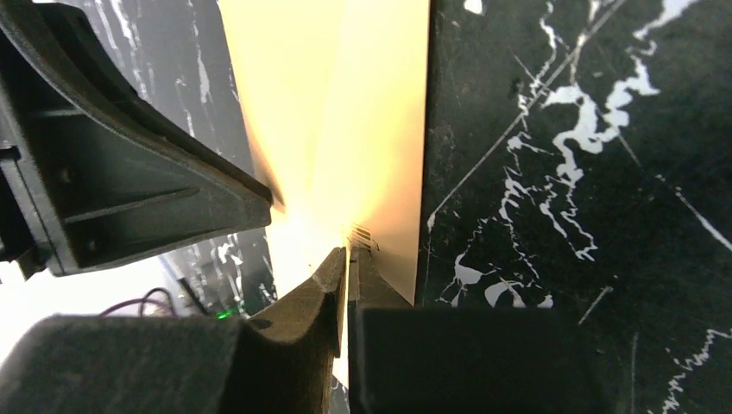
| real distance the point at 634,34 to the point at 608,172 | 1.0 inches. |
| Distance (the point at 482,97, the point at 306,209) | 4.0 inches. |
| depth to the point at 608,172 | 2.9 inches. |
